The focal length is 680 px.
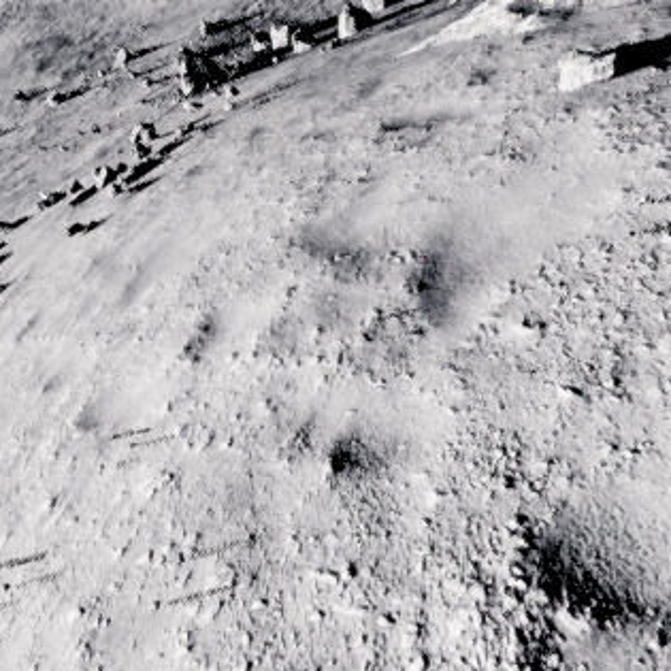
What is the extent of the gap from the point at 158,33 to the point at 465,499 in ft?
216

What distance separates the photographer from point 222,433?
4.07m

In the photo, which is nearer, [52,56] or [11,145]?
[11,145]

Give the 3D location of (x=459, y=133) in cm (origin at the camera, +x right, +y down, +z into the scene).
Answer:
(112, -175, 606)

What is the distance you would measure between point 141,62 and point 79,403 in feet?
174

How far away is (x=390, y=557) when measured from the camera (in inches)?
105

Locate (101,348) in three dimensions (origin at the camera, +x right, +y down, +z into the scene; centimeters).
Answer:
(-207, 15, 649)

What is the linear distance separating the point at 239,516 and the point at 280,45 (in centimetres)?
4005

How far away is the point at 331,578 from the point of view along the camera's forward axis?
2.74 metres

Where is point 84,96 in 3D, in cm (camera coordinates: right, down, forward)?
(-1677, -1602, 5090)

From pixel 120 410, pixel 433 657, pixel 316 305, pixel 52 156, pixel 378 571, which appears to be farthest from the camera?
pixel 52 156

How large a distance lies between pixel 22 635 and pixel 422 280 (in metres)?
2.94

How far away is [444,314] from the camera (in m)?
3.83

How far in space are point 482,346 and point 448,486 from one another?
2.94ft

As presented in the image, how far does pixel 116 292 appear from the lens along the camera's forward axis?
24.8ft

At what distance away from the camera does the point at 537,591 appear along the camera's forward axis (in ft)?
7.18

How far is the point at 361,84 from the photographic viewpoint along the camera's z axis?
31.8ft

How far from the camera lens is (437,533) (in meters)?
2.62

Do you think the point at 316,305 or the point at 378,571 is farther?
the point at 316,305

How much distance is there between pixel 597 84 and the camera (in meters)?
5.44

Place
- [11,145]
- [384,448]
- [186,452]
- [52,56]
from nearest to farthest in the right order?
1. [384,448]
2. [186,452]
3. [11,145]
4. [52,56]

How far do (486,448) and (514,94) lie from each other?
438 centimetres

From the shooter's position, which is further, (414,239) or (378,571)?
(414,239)
